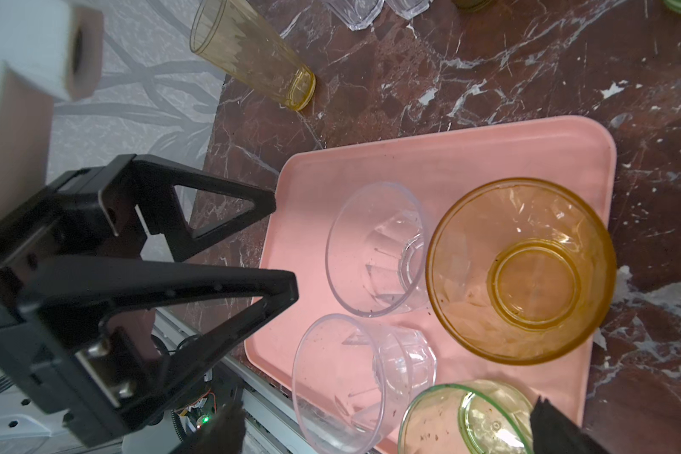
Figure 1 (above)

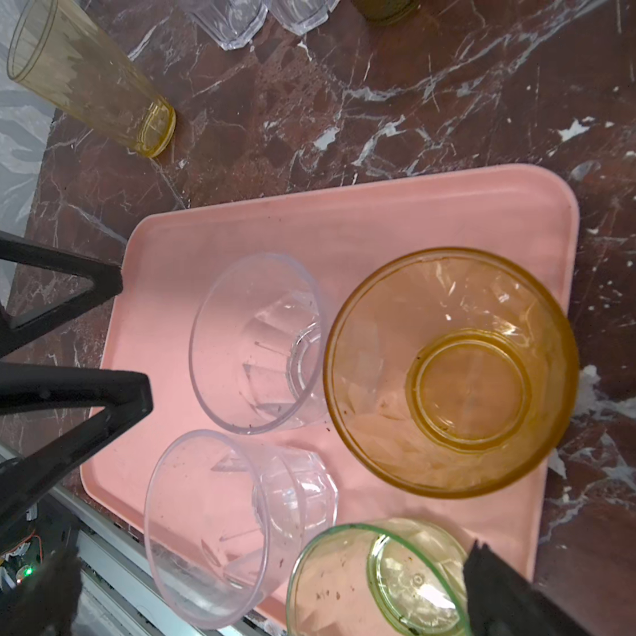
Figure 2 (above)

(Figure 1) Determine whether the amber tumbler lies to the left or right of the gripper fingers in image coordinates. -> left
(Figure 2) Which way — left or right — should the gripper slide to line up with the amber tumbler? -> left
